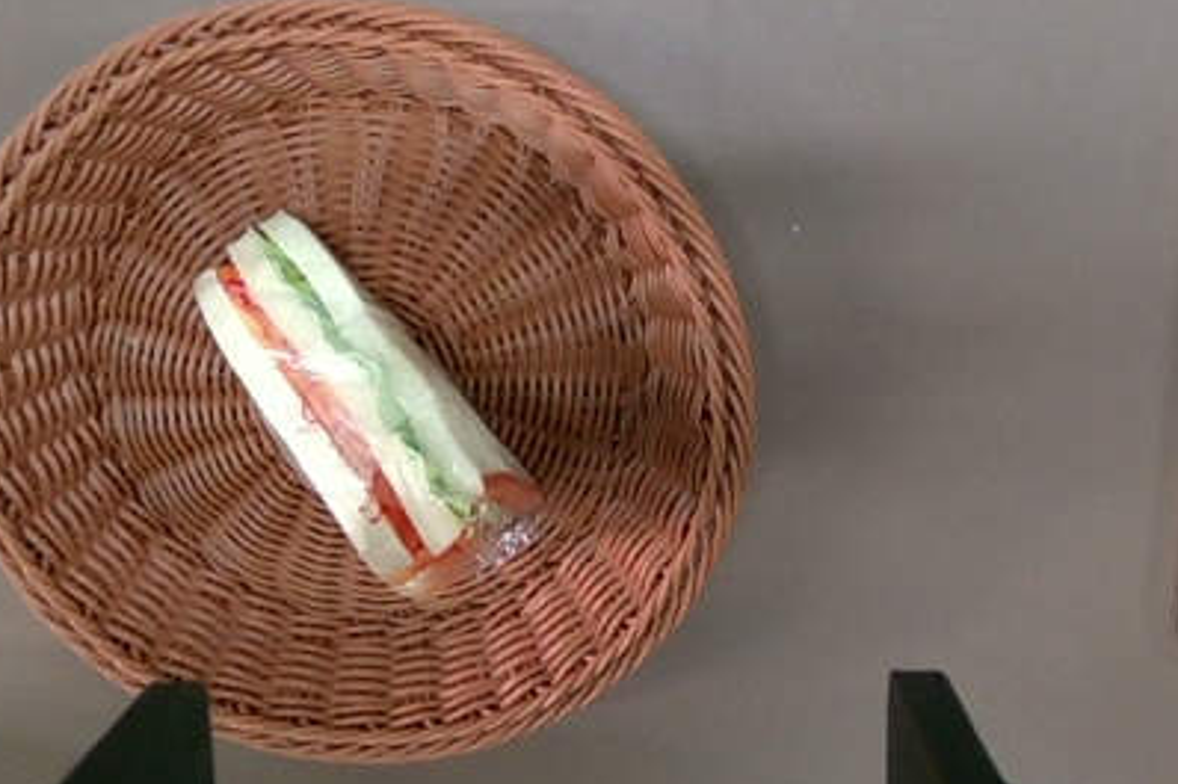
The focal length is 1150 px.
Tell me how wide the sandwich at [359, 409] is. Report lengths in cm. 5.4 cm
What depth would a depth sensor at the camera report for the round reddish-brown basket at [90, 554] in cm? 45.0 cm
